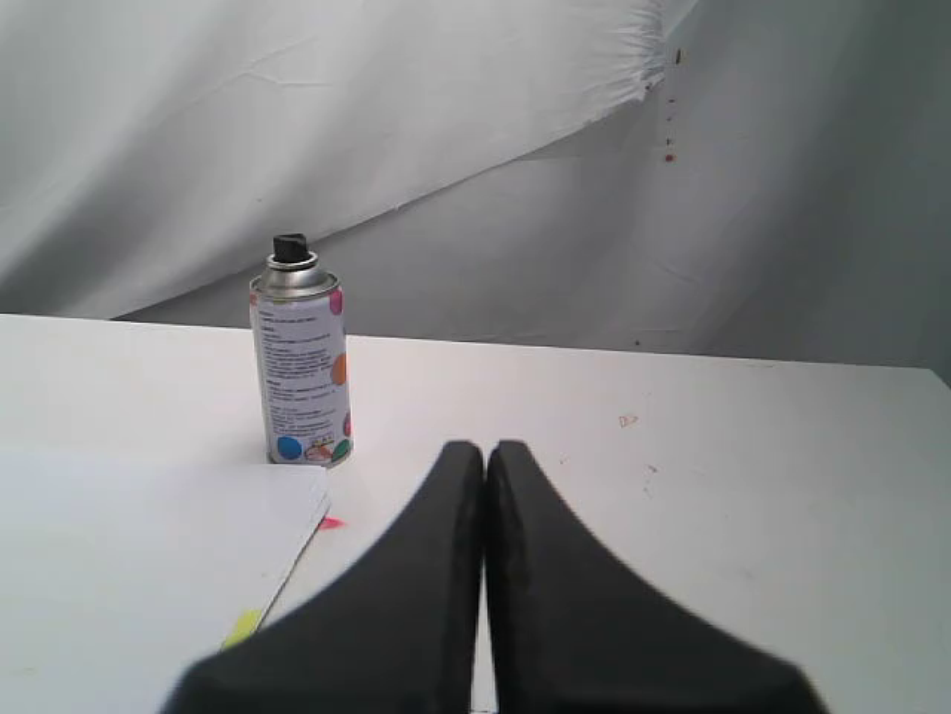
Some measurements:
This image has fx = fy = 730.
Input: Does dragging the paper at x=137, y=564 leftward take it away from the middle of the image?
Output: yes
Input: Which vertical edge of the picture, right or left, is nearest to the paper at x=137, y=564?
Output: left
